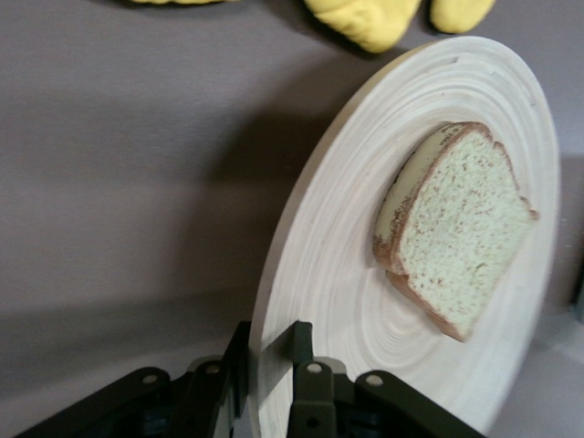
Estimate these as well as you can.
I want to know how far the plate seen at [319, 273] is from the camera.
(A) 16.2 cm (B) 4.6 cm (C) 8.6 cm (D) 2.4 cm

A

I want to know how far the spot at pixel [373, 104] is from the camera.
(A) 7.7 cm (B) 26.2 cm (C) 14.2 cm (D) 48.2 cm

C

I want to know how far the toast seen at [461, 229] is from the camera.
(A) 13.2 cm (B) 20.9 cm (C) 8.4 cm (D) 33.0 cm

B

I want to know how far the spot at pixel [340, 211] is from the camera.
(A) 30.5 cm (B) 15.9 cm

B

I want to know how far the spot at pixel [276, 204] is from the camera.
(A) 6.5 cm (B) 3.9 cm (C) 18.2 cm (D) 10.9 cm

C

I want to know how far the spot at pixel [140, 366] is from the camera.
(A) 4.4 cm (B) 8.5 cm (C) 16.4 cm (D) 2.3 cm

C

